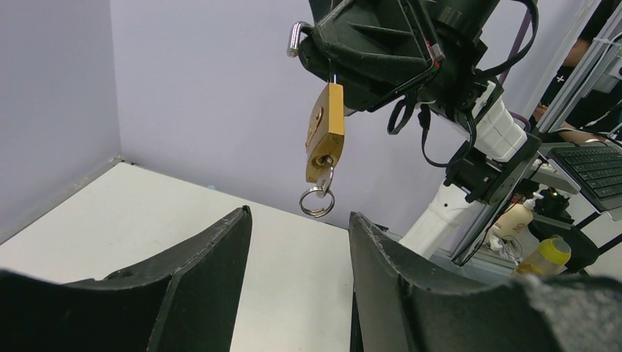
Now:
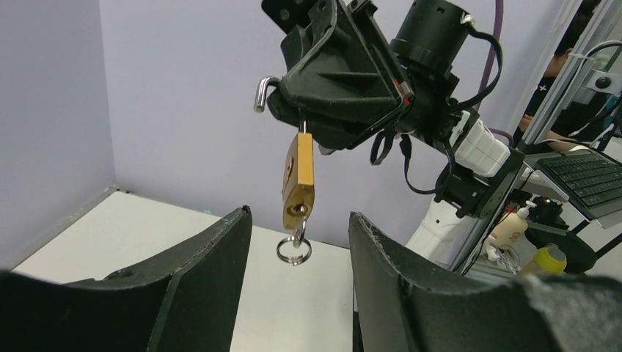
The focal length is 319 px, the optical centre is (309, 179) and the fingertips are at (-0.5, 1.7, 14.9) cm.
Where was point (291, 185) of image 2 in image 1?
[319, 135]
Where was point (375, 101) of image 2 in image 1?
[407, 60]
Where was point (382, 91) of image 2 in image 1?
[412, 51]
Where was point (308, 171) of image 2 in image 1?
[339, 120]
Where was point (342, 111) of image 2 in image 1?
[372, 67]
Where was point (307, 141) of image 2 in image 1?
[338, 92]
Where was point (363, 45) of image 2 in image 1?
[398, 1]
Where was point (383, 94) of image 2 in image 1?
[414, 55]
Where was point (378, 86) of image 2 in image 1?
[408, 45]
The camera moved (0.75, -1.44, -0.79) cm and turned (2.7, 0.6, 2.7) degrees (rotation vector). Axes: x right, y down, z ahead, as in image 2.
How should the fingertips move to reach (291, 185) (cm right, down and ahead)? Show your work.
Match in image 1: (319, 135)
Lens distortion: small
With the camera's turn undone = (319, 135) rotated by (-2.7, -0.6, -2.7) degrees = (314, 150)
Parallax in y = 150 - 185 = -35 px
Pixels from centre = 150 - 179 = -29 px
Depth = (focal length * move down - pixels from centre * move ahead) / parallax = (319 * (-1.44) - (-29) * (-0.79)) / (-35) = (-459.36 - 22.91) / (-35) = -482.27 / (-35) = 13.8 cm
Right of the camera = (x - centre x) * depth / focal length = (291 - 309) * 13.8 / 319 = -0.8 cm
Down from the camera = (y - centre y) * depth / focal length = (185 - 179) * 13.8 / 319 = 0.3 cm
From the fingertips = (right, down, depth) - fingertips = (-0.8, 0.3, 13.8) - (-0.5, 1.7, 14.9) = (-0.3, -1.4, -1.1) cm
Between the fingers? maybe
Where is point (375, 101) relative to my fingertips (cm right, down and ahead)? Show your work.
Match in image 1: (407, 60)
Lens distortion: small
With the camera's turn undone = (407, 60) rotated by (-2.7, -0.6, -2.7) degrees = (397, 73)
Parallax in y = 73 - 101 = -28 px
Pixels from centre = 73 - 179 = -106 px
Depth = (focal length * move down - pixels from centre * move ahead) / parallax = (319 * (-1.44) - (-106) * (-0.79)) / (-28) = (-459.36 - 83.74) / (-28) = -543.1 / (-28) = 19.4 cm
Right of the camera = (x - centre x) * depth / focal length = (375 - 309) * 19.4 / 319 = 4.0 cm
Down from the camera = (y - centre y) * depth / focal length = (101 - 179) * 19.4 / 319 = -4.7 cm
From the fingertips = (right, down, depth) - fingertips = (4.0, -4.7, 19.4) - (-0.5, 1.7, 14.9) = (4.5, -6.4, 4.5) cm
Between the fingers? no
